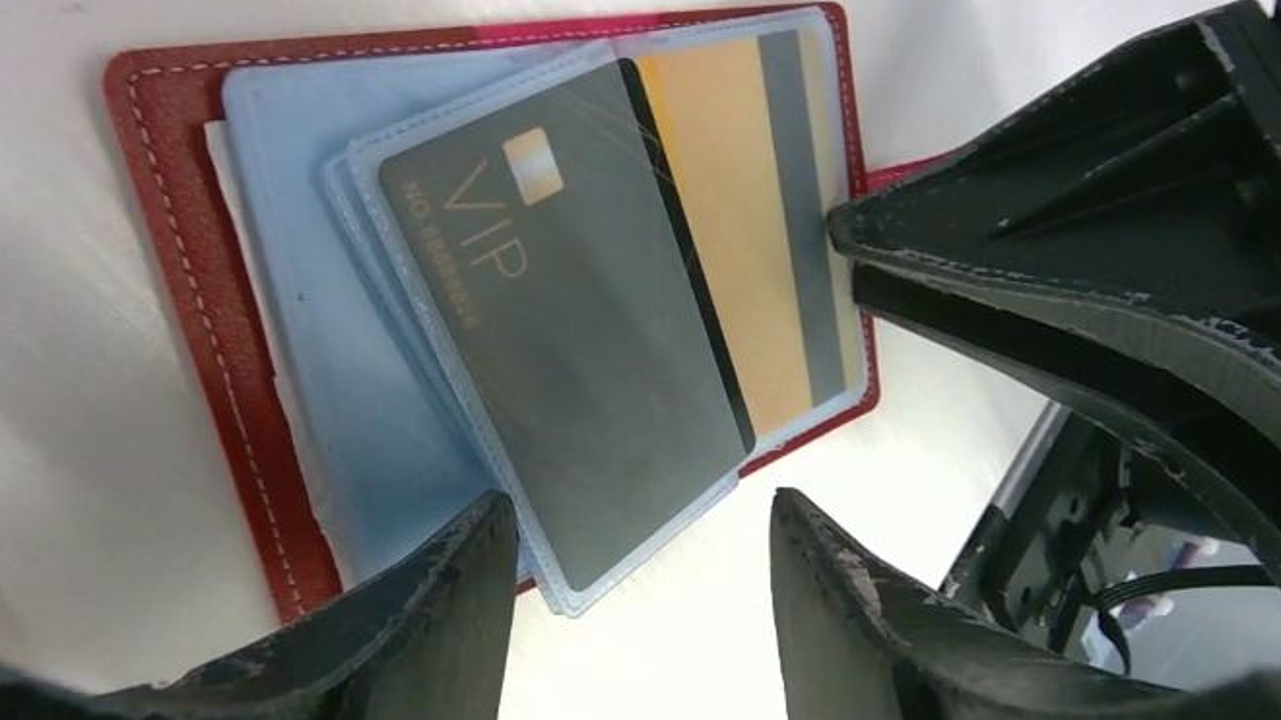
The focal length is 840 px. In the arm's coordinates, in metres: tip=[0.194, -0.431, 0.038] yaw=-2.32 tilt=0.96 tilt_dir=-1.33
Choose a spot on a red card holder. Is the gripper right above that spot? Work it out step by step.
Red card holder: pixel (187, 303)
Going straight down, the gripper lands at: (589, 488)
Gap right in the picture ≈ -0.065 m
Gap up in the picture ≈ 0.036 m
Picture right, in the arm's axes = (cos(yaw), sin(yaw)) = (cos(-2.32), sin(-2.32)) = (-0.681, -0.732)
Picture up, in the arm's axes = (-sin(yaw), cos(yaw)) = (0.732, -0.681)
Move = gap right × picture right + gap up × picture up = -0.065 × (-0.681, -0.732) + 0.036 × (0.732, -0.681) = (0.071, 0.023) m
Goal = tip + move = (0.194, -0.431) + (0.071, 0.023) = (0.265, -0.408) m
Distance to move = √(0.071² + 0.023²) = 0.075 m
Lined up (within 0.02 m)? 0.075 ≥ 0.02, so no
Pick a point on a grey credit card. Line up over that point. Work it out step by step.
Grey credit card: pixel (583, 348)
Going straight down, the gripper lands at: (589, 488)
Gap right in the picture ≈ -0.001 m
Gap up in the picture ≈ 0.028 m
Picture right, in the arm's axes = (cos(yaw), sin(yaw)) = (cos(-2.32), sin(-2.32)) = (-0.681, -0.732)
Picture up, in the arm's axes = (-sin(yaw), cos(yaw)) = (0.732, -0.681)
Move = gap right × picture right + gap up × picture up = -0.001 × (-0.681, -0.732) + 0.028 × (0.732, -0.681) = (0.021, -0.018) m
Goal = tip + move = (0.194, -0.431) + (0.021, -0.018) = (0.215, -0.449) m
Distance to move = √(0.021² + (-0.018)²) = 0.028 m
Lined up to begin with (within 0.02 m)? 0.028 ≥ 0.02, so no
